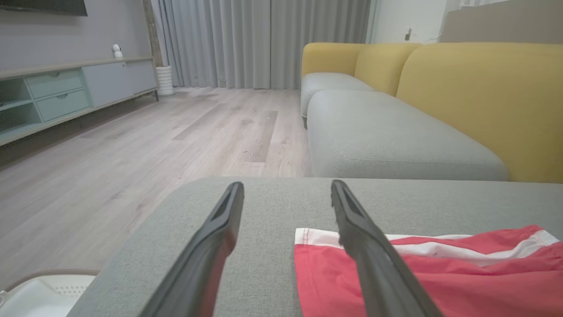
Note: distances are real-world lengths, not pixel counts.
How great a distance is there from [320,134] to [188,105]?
215.4 cm

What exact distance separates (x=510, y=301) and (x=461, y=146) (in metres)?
0.654

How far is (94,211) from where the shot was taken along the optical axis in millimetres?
928

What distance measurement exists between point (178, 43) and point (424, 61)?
3506mm

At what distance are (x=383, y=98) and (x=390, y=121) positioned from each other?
0.564 metres

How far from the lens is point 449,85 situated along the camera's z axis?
1031mm

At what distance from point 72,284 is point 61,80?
1.728 meters

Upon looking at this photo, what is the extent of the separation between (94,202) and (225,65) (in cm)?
313.6

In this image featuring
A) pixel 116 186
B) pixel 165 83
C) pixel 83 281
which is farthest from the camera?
pixel 165 83

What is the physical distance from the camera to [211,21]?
3389 millimetres

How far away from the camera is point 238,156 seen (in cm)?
142.2

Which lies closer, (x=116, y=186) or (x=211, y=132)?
(x=116, y=186)

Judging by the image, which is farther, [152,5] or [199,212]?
[152,5]

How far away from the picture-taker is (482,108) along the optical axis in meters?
0.820

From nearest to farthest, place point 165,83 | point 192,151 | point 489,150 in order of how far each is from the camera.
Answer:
point 489,150, point 192,151, point 165,83

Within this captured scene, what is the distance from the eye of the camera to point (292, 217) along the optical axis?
1.182ft

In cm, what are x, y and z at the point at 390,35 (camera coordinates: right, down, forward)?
(120.5, -136.8, 248.8)

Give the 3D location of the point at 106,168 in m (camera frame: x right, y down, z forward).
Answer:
(-0.985, 0.058, 1.257)

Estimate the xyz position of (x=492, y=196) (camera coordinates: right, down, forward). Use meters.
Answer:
(0.410, 0.073, 0.411)

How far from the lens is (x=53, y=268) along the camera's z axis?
2.193ft

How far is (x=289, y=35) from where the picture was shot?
3442mm

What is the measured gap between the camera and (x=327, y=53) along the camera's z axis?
8.815 feet

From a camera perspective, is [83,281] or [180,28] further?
[180,28]
